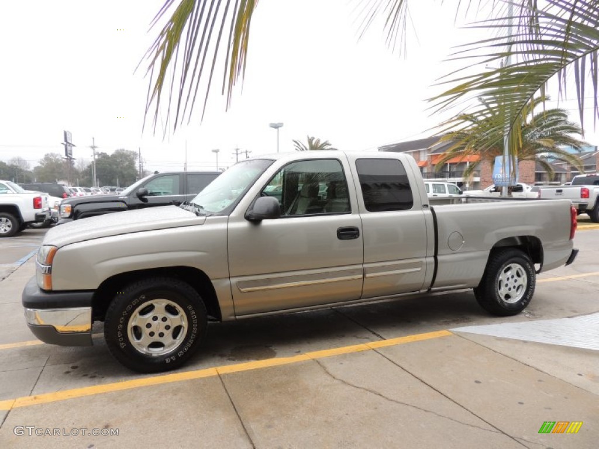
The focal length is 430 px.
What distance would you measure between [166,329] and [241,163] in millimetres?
1994

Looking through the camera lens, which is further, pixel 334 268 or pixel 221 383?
pixel 334 268

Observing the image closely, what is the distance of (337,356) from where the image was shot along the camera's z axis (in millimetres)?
3807

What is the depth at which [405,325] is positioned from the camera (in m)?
4.67

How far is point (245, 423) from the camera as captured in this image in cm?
278

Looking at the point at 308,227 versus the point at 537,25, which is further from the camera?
the point at 308,227

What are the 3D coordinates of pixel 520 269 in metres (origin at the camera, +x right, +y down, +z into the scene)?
(2.49, 0.51, 4.88)

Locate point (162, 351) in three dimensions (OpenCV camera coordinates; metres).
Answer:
(-1.11, 1.03, 3.52)

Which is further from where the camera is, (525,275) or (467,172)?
(467,172)

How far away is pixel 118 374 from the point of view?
353 cm

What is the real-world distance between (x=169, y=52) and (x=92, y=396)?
2.87m

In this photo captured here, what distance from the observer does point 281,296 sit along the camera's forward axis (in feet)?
12.6

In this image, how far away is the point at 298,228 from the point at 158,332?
1.44 m

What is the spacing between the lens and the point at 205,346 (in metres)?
4.10

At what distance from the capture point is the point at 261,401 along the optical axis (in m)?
3.05

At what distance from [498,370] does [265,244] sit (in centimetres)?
217

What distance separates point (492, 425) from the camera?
2736 millimetres

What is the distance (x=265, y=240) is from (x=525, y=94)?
7.42ft

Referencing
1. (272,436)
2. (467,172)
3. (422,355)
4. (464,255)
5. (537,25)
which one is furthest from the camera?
(467,172)

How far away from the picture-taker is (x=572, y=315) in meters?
5.03

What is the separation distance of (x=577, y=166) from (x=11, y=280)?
10.1m

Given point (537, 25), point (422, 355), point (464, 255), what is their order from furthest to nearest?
point (464, 255) → point (422, 355) → point (537, 25)

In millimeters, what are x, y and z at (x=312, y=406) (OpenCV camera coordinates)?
(91, 1256, 2982)
